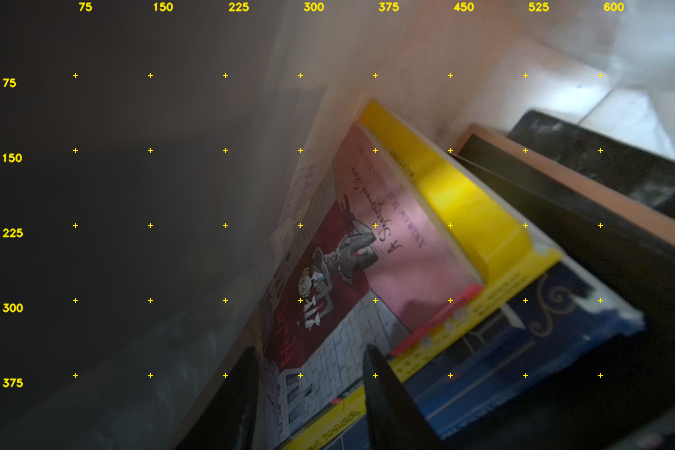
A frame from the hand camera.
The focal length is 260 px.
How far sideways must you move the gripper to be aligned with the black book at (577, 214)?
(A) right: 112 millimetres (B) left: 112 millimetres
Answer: (A)
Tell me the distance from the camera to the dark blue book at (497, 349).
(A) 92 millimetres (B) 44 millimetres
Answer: (A)
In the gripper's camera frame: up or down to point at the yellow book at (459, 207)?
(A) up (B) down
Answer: (A)
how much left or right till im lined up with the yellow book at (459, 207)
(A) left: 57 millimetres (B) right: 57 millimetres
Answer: (B)
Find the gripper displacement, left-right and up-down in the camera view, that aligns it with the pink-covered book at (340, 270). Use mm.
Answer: right: 17 millimetres / up: 5 millimetres
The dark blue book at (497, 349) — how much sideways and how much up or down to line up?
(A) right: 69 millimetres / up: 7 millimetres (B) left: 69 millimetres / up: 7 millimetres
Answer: (A)
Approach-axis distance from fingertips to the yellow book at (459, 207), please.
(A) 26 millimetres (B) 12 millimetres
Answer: (A)
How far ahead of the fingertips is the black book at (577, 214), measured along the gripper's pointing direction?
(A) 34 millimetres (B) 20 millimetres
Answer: (A)
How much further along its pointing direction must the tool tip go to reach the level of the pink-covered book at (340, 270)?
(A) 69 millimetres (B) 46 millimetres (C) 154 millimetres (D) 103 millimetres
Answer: (B)
